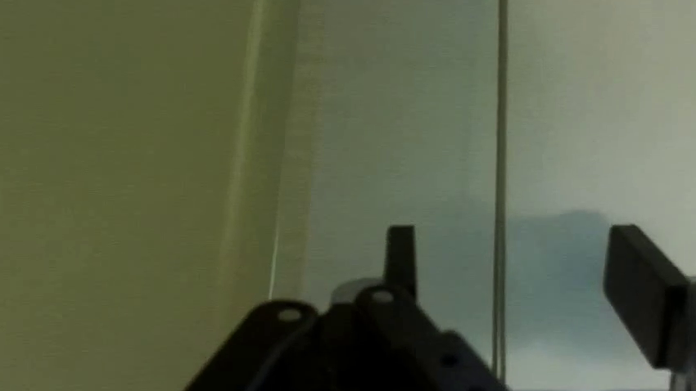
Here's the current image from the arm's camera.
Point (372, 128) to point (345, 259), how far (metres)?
Around 0.043m, point to point.
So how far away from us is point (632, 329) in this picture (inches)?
Point (632, 329) sits about 5.7in away.
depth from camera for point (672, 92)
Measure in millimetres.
180mm or so.
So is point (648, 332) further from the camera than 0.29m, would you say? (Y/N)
N.
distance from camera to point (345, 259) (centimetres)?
Around 18.6cm.
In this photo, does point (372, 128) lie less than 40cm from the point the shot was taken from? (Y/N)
Y.
